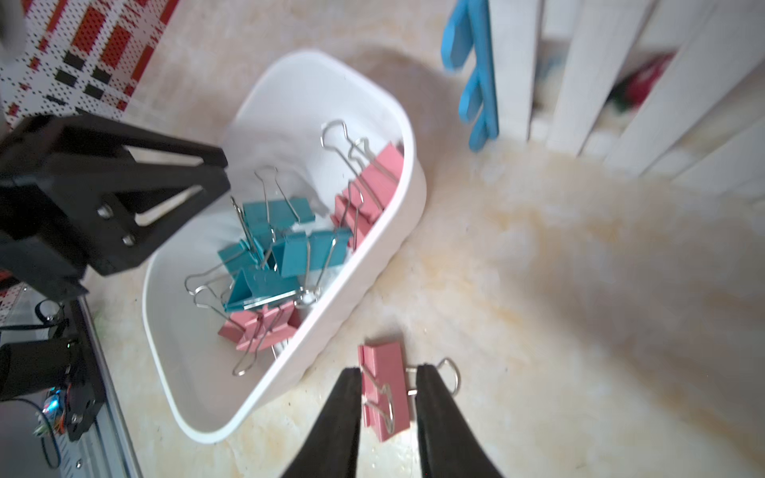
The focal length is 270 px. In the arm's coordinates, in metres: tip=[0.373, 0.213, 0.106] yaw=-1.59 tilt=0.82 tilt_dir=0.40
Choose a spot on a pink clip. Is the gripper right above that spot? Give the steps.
Pink clip: at (381, 362)
Going straight down, the gripper lands at: (443, 354)
Error right in the image ≈ -0.035 m
Error up in the image ≈ -0.005 m
Image right, in the arm's axes = (cos(yaw), sin(yaw)) = (cos(-1.59), sin(-1.59)) = (-0.019, -1.000)
Image up, in the arm's axes = (-sin(yaw), cos(yaw)) = (1.000, -0.019)
Move = error right × image right + error up × image up = -0.035 × (-0.019, -1.000) + (-0.005) × (1.000, -0.019) = (-0.004, 0.035) m
Goal = tip + move = (0.373, 0.213) + (-0.004, 0.035) = (0.369, 0.248) m
Length of the move = √((-0.004)² + 0.035²) = 0.035 m
Lined up (within 0.02 m)? 0.035 ≥ 0.02, so no
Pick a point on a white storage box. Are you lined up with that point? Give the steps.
White storage box: at (309, 90)
Going straight down, the gripper lands at: (443, 354)
Error right in the image ≈ -0.089 m
Error up in the image ≈ 0.188 m
Image right, in the arm's axes = (cos(yaw), sin(yaw)) = (cos(-1.59), sin(-1.59)) = (-0.019, -1.000)
Image up, in the arm's axes = (-sin(yaw), cos(yaw)) = (1.000, -0.019)
Move = error right × image right + error up × image up = -0.089 × (-0.019, -1.000) + 0.188 × (1.000, -0.019) = (0.190, 0.085) m
Goal = tip + move = (0.373, 0.213) + (0.190, 0.085) = (0.563, 0.298) m
Length of the move = √(0.190² + 0.085²) = 0.208 m
Lined up (within 0.02 m)? 0.208 ≥ 0.02, so no
